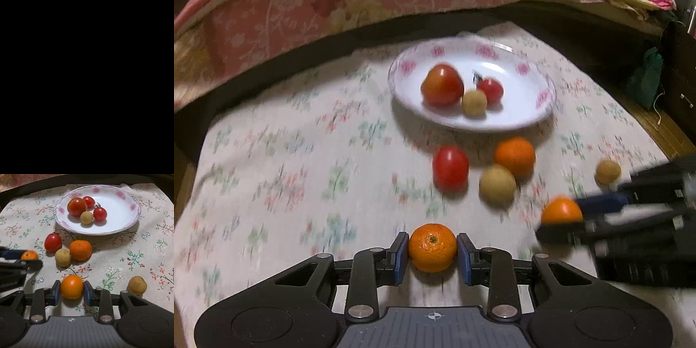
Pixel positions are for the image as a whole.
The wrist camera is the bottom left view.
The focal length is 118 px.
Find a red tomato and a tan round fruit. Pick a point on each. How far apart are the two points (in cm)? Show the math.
Red tomato: at (53, 242), depth ≈ 20.6 cm
Tan round fruit: at (86, 217), depth ≈ 21.7 cm
Offset across the image ≈ 7.9 cm
Depth offset = 21.7 - 20.6 = 1.1 cm
Straight-line distance = sqrt(offset across the image^2 + depth offset^2) = sqrt(7.9^2 + 1.1^2) = 8.0 cm
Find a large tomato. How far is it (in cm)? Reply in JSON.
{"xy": [77, 206], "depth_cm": 22.3}
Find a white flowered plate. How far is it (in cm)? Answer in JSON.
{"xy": [121, 222], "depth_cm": 21.4}
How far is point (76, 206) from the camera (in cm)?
22.3
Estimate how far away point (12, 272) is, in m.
0.128
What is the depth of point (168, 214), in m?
0.204
